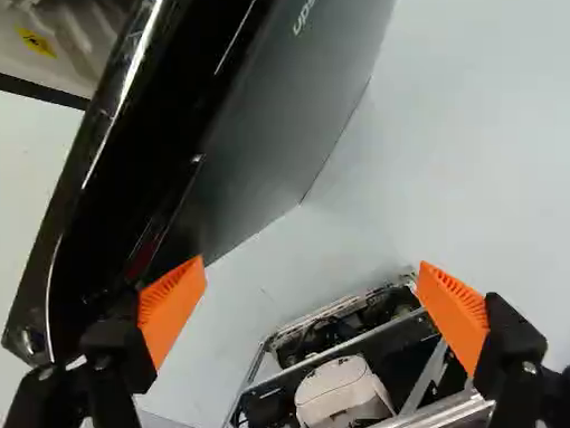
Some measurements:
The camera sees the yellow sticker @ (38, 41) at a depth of 28.6 cm.
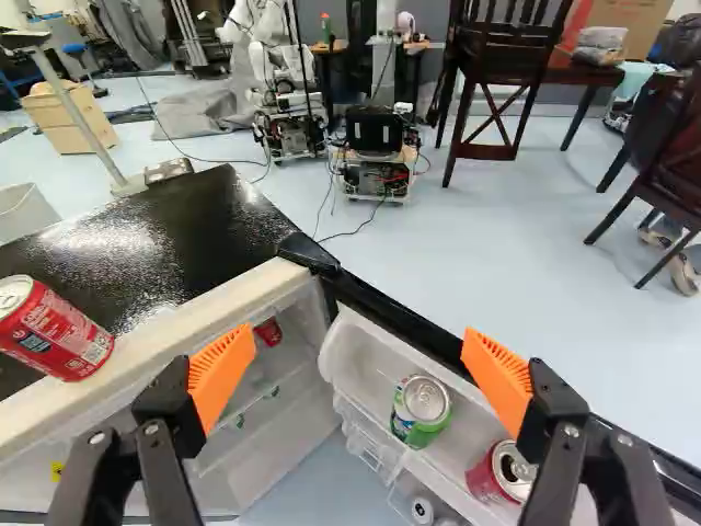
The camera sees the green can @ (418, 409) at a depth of 28.5 cm.
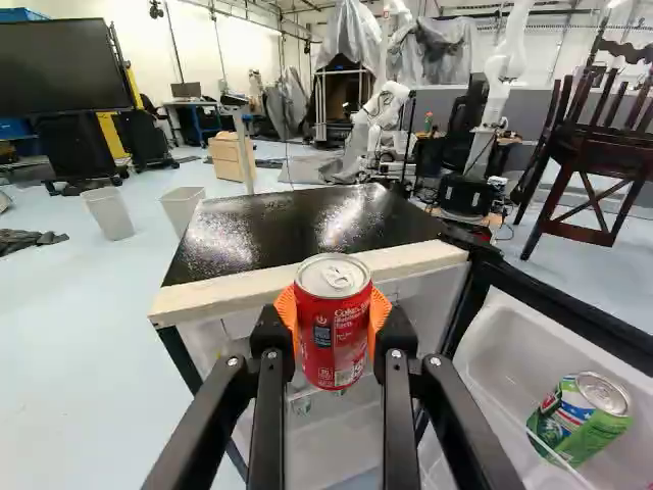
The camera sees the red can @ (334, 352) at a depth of 18.5 cm.
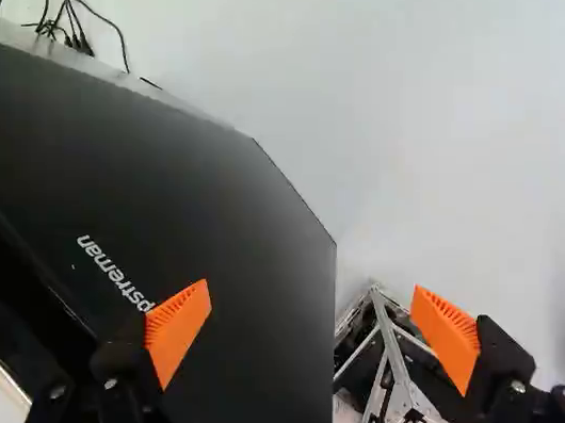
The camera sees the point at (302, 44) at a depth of 83.1 cm.
